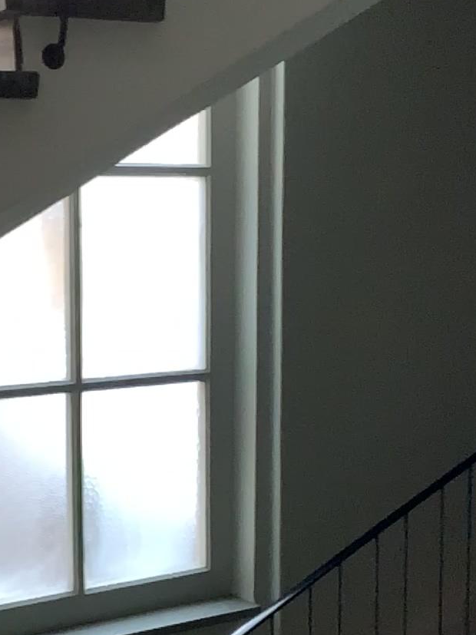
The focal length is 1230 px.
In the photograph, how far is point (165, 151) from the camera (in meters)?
4.94

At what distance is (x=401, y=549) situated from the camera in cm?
506

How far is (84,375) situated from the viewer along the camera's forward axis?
4.81m

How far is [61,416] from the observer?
478cm

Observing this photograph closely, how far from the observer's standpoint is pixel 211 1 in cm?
262

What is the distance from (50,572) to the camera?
15.8ft
